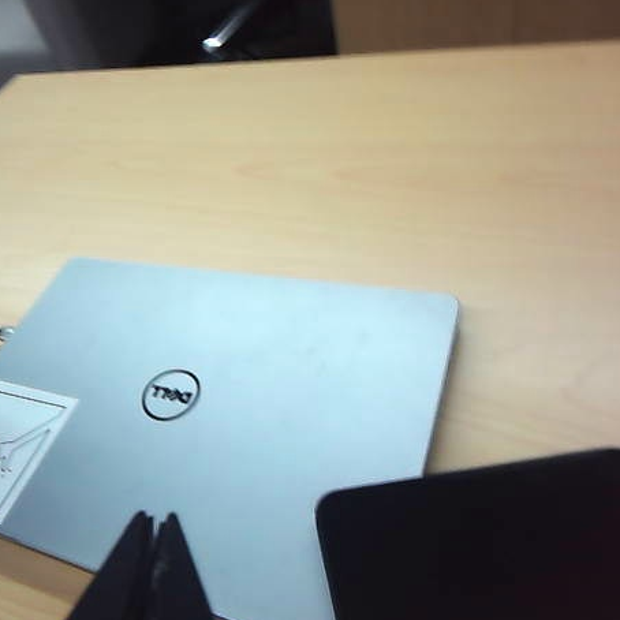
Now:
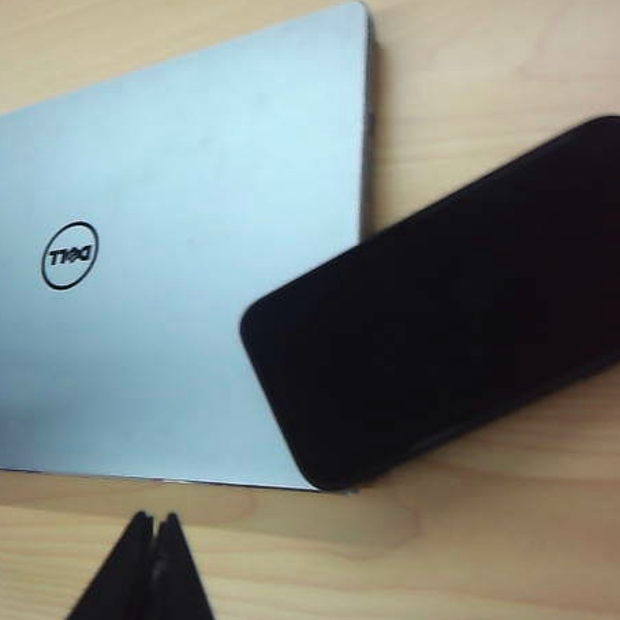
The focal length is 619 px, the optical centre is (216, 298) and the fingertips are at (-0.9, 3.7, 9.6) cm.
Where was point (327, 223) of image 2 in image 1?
[395, 449]
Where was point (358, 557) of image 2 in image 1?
out of view
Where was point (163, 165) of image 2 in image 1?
[270, 354]
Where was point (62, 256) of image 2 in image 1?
[163, 392]
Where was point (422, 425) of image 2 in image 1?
out of view
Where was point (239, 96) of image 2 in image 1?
[347, 328]
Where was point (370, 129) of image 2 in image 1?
[442, 391]
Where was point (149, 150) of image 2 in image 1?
[261, 339]
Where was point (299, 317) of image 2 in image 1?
[371, 516]
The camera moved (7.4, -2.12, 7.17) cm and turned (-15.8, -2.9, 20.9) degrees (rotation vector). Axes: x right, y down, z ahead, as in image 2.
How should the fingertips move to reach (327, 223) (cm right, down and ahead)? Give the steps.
Same point in image 1: (395, 449)
Lens distortion: small
Corrected for the turn = (395, 449) rotated by (15.8, 2.9, -20.9) degrees = (438, 201)
Disparity in x = 438 - 327 = 111 px
Pixels from centre = 438 - 216 = 222 px
Depth = (focal length * move right - pixels from centre * move ahead) / disparity = (619 * 7.4 - 222 * 7.17) / 111 = (4580.6 - 1591.74) / 111 = 2988.86 / 111 = 26.9 cm
Right of the camera = (x - centre x) * depth / focal length = (327 - 216) * 26.9 / 619 = 4.8 cm
Down from the camera = (y - centre y) * depth / focal length = (223 - 298) * 26.9 / 619 = -3.3 cm
From the fingertips = (right, down, depth) - fingertips = (4.8, -3.3, 26.9) - (-0.9, 3.7, 9.6) = (5.7, -7.0, 17.3) cm
Between the fingers? no
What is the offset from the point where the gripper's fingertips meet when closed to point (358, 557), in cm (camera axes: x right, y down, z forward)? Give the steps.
Same point in image 1: out of view, so can't triangulate
Estimated depth ≈ 23.2 cm
Right of the camera = (x - centre x) * depth / focal length = (358 - 216) * 23.2 / 619 = 5.3 cm
Down from the camera = (y - centre y) * depth / focal length = (557 - 298) * 23.2 / 619 = 9.7 cm
From the fingertips = (right, down, depth) - fingertips = (5.3, 9.7, 23.2) - (-0.9, 3.7, 9.6) = (6.2, 6.0, 13.6) cm
Between the fingers? no
